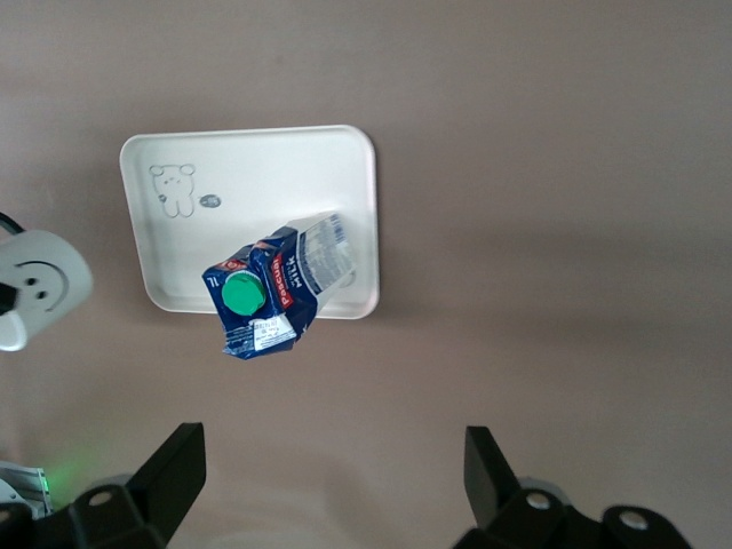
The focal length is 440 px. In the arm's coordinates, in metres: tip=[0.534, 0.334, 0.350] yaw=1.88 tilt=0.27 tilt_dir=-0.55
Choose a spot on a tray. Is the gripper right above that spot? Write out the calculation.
Tray: at (240, 183)
Going straight down, the gripper lands at: (419, 240)
Error right in the image ≈ -0.209 m
Error up in the image ≈ 0.062 m
Image right, in the arm's axes = (cos(yaw), sin(yaw)) = (cos(1.88), sin(1.88)) = (-0.304, 0.953)
Image up, in the arm's axes = (-sin(yaw), cos(yaw)) = (-0.953, -0.304)
Move = error right × image right + error up × image up = -0.209 × (-0.304, 0.953) + 0.062 × (-0.953, -0.304) = (0.004, -0.218) m
Goal = tip + move = (0.534, 0.334) + (0.004, -0.218) = (0.538, 0.116) m
Length of the move = √(0.004² + (-0.218)²) = 0.218 m
Lined up (within 0.02 m)? 0.218 ≥ 0.02, so no
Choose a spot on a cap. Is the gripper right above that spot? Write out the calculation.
Cap: at (243, 292)
Going straight down, the gripper lands at: (419, 240)
Error right in the image ≈ -0.123 m
Error up in the image ≈ -0.007 m
Image right, in the arm's axes = (cos(yaw), sin(yaw)) = (cos(1.88), sin(1.88)) = (-0.304, 0.953)
Image up, in the arm's axes = (-sin(yaw), cos(yaw)) = (-0.953, -0.304)
Move = error right × image right + error up × image up = -0.123 × (-0.304, 0.953) + (-0.007) × (-0.953, -0.304) = (0.044, -0.115) m
Goal = tip + move = (0.534, 0.334) + (0.044, -0.115) = (0.578, 0.219) m
Length of the move = √(0.044² + (-0.115)²) = 0.123 m
Lined up (within 0.02 m)? 0.123 ≥ 0.02, so no
